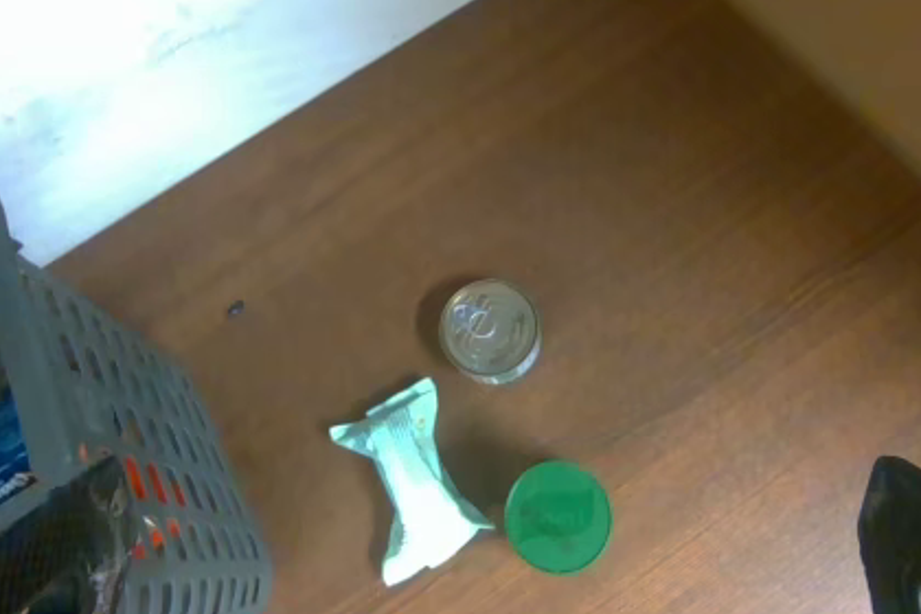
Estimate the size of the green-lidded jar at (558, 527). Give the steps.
True span ≈ 6.4 cm
Edge pixels: (558, 461), (558, 573)
Span in pixels = 573 - 461 = 112 px
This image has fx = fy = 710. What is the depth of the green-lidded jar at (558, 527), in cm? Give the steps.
Distance = focal length · true span / span in pixels = 710 · 6.4 / 112 = 40.6 cm
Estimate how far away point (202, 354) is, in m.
0.588
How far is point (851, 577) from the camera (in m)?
0.473
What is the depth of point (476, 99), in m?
0.656
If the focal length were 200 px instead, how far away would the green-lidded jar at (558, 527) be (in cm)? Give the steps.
Distance = focal length · true span / span in pixels = 200 · 6.4 / 112 = 11.4 cm
